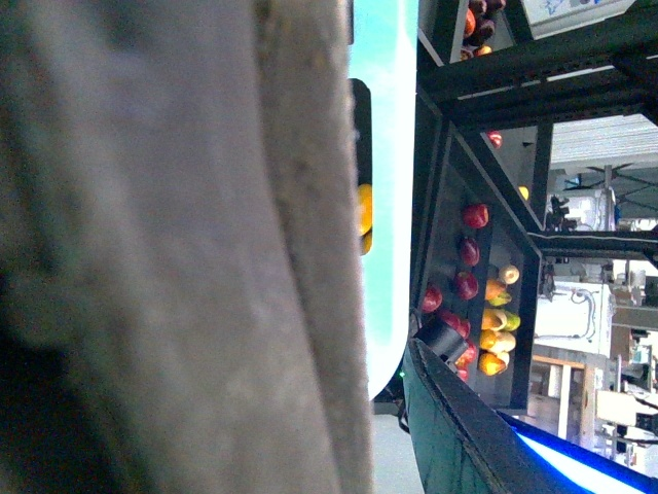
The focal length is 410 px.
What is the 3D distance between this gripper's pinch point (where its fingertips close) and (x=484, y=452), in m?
0.04

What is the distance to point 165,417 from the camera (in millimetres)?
67

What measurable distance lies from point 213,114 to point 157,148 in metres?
0.01

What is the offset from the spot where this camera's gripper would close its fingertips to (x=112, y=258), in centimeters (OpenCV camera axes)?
(-4.4, -2.0, -3.5)

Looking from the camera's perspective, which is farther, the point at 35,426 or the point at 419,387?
the point at 419,387

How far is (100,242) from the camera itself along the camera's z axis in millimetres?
66

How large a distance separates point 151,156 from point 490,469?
76 mm

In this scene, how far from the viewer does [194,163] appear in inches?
2.91

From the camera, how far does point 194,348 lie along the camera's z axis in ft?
0.23

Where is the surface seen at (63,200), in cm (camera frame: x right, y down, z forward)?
(-4.2, -0.8, 6.5)

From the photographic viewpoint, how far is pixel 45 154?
0.06m

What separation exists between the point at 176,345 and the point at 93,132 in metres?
0.04

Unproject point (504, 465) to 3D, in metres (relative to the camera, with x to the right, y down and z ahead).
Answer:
(0.028, 0.034, 0.065)

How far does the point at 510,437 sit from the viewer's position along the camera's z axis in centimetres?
7.2

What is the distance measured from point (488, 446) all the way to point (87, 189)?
7.8cm

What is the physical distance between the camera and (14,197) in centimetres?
6.4

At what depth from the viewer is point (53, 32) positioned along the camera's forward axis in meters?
0.06

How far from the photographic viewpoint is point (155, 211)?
0.230 ft

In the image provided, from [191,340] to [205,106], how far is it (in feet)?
0.14

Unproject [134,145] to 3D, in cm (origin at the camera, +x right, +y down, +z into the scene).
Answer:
(-3.2, -1.8, 6.8)

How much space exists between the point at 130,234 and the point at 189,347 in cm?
2.1
